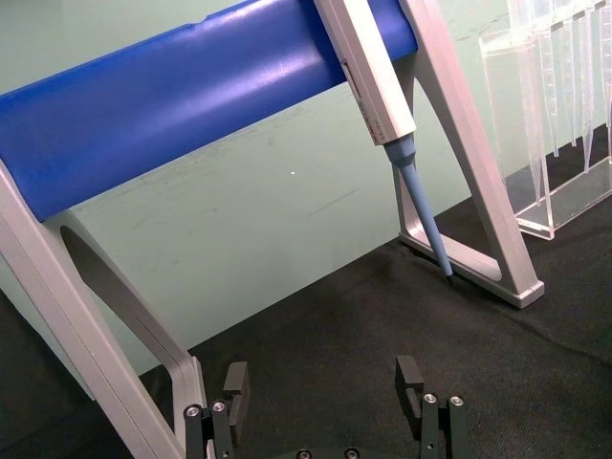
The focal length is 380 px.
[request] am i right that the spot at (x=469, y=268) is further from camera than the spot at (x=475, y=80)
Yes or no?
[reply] No
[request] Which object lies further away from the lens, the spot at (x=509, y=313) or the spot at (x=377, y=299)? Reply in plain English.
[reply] The spot at (x=377, y=299) is further.
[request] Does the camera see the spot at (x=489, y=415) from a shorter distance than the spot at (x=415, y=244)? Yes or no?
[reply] Yes
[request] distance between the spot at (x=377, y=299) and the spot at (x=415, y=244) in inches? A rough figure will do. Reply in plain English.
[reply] Around 3 inches.
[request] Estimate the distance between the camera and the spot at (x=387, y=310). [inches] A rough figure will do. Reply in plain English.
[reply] 13 inches or so.
